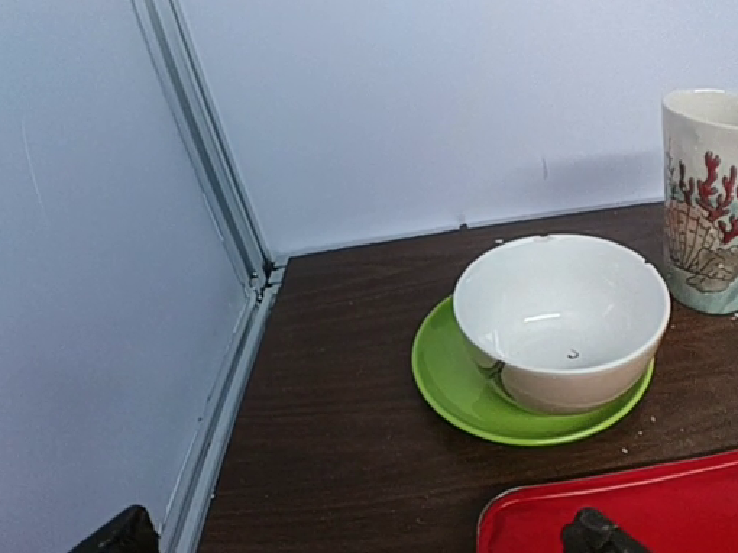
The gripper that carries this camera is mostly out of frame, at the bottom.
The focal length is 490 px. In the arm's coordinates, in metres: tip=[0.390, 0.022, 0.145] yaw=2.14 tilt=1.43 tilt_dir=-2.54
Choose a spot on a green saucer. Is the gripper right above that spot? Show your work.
Green saucer: pixel (469, 401)
Where the gripper would land: below the picture
Offset right in the picture ≈ 0.037 m
Offset up in the picture ≈ 0.143 m
Picture right, in the arm's axes = (cos(yaw), sin(yaw)) = (cos(2.14), sin(2.14)) = (-0.539, 0.842)
Picture up, in the arm's axes = (-sin(yaw), cos(yaw)) = (-0.842, -0.539)
Move = offset right · picture right + offset up · picture up = 0.037 · (-0.539, 0.842) + 0.143 · (-0.842, -0.539) = (-0.140, -0.046) m
Goal = tip + move = (0.390, 0.022) + (-0.140, -0.046) = (0.250, -0.024) m
Distance to move = √((-0.140)² + (-0.046)²) = 0.147 m
Lined up (within 0.02 m)? 0.147 ≥ 0.02, so no
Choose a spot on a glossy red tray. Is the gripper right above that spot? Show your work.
Glossy red tray: pixel (721, 514)
Where the gripper would land: below the picture
Offset right in the picture ≈ 0.151 m
Offset up in the picture ≈ 0.039 m
Picture right, in the arm's axes = (cos(yaw), sin(yaw)) = (cos(2.14), sin(2.14)) = (-0.539, 0.842)
Picture up, in the arm's axes = (-sin(yaw), cos(yaw)) = (-0.842, -0.539)
Move = offset right · picture right + offset up · picture up = 0.151 · (-0.539, 0.842) + 0.039 · (-0.842, -0.539) = (-0.114, 0.106) m
Goal = tip + move = (0.390, 0.022) + (-0.114, 0.106) = (0.276, 0.128) m
Distance to move = √((-0.114)² + 0.106²) = 0.156 m
Lined up (within 0.02 m)? 0.156 ≥ 0.02, so no
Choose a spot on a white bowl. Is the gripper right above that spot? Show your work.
White bowl: pixel (560, 311)
Where the gripper would land: below the picture
Offset right in the picture ≈ 0.106 m
Offset up in the picture ≈ 0.185 m
Picture right, in the arm's axes = (cos(yaw), sin(yaw)) = (cos(2.14), sin(2.14)) = (-0.539, 0.842)
Picture up, in the arm's axes = (-sin(yaw), cos(yaw)) = (-0.842, -0.539)
Move = offset right · picture right + offset up · picture up = 0.106 · (-0.539, 0.842) + 0.185 · (-0.842, -0.539) = (-0.213, -0.010) m
Goal = tip + move = (0.390, 0.022) + (-0.213, -0.010) = (0.177, 0.012) m
Distance to move = √((-0.213)² + (-0.010)²) = 0.213 m
Lined up (within 0.02 m)? 0.213 ≥ 0.02, so no
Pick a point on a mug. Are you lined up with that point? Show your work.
Mug: pixel (734, 155)
Where the gripper would land: below the picture
Offset right in the picture ≈ 0.216 m
Offset up in the picture ≈ 0.169 m
Picture right, in the arm's axes = (cos(yaw), sin(yaw)) = (cos(2.14), sin(2.14)) = (-0.539, 0.842)
Picture up, in the arm's axes = (-sin(yaw), cos(yaw)) = (-0.842, -0.539)
Move = offset right · picture right + offset up · picture up = 0.216 · (-0.539, 0.842) + 0.169 · (-0.842, -0.539) = (-0.259, 0.091) m
Goal = tip + move = (0.390, 0.022) + (-0.259, 0.091) = (0.131, 0.113) m
Distance to move = √((-0.259)² + 0.091²) = 0.275 m
Lined up (within 0.02 m)? 0.275 ≥ 0.02, so no
